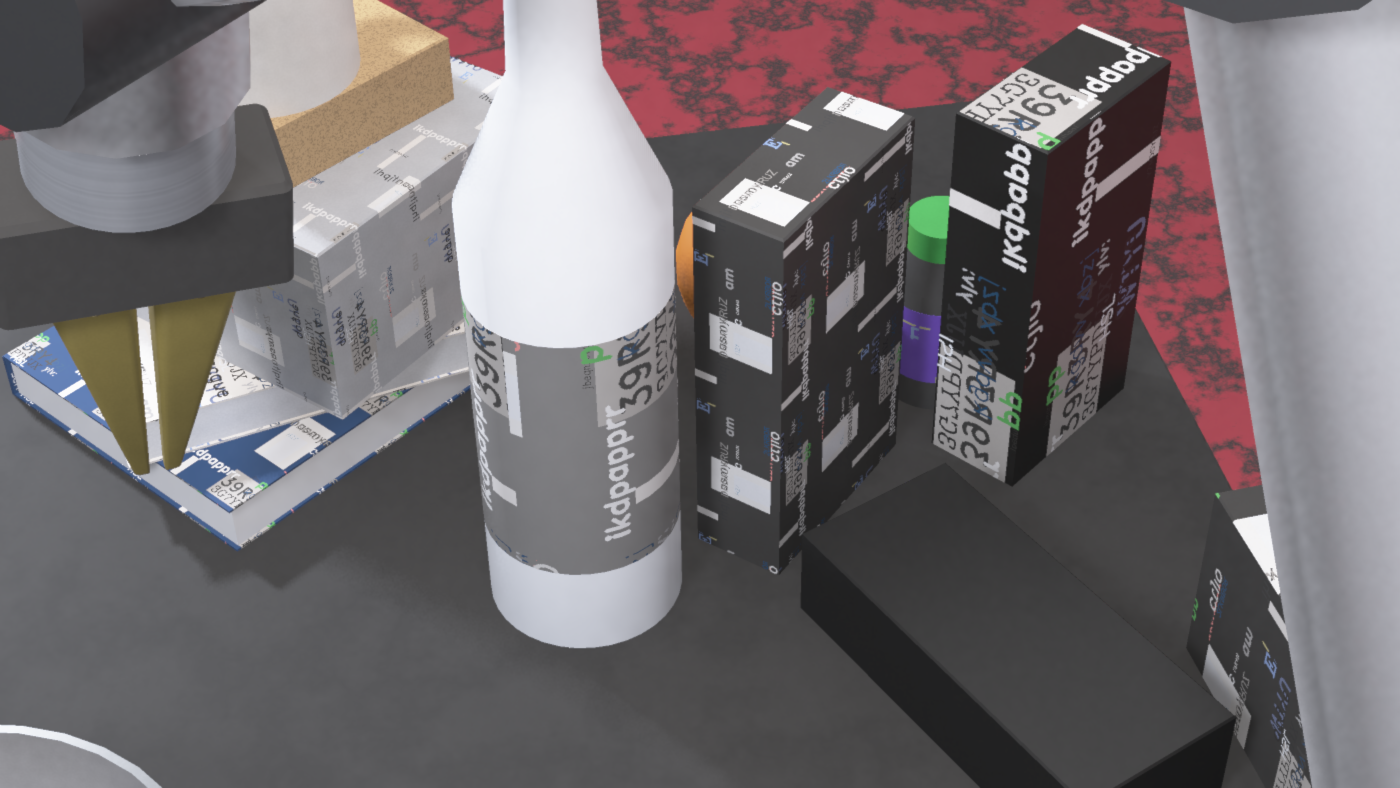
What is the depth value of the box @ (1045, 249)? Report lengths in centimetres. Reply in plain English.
Approximately 85.7 cm.

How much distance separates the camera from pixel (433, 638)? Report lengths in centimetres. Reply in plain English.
It's about 87.2 cm away.

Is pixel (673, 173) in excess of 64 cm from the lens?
yes

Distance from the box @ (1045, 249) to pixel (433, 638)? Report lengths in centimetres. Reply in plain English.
Somewhere around 27.9 cm.

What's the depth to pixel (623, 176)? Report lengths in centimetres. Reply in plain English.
I'd estimate 74.7 cm.

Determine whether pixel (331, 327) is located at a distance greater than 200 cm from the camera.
no

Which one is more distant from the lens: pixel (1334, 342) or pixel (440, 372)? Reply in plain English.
Pixel (440, 372) is deeper.

